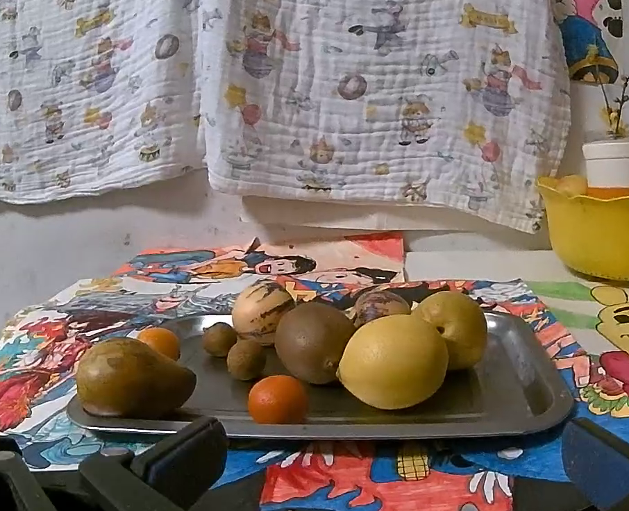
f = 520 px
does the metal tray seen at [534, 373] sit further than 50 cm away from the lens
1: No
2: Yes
1
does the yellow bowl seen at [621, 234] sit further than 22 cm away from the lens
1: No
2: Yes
2
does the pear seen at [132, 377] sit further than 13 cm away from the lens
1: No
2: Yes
2
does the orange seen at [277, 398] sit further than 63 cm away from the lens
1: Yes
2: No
2
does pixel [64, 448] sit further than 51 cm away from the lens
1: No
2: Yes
1
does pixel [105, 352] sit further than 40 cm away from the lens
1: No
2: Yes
1
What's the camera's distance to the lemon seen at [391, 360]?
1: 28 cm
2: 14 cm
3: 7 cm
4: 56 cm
1
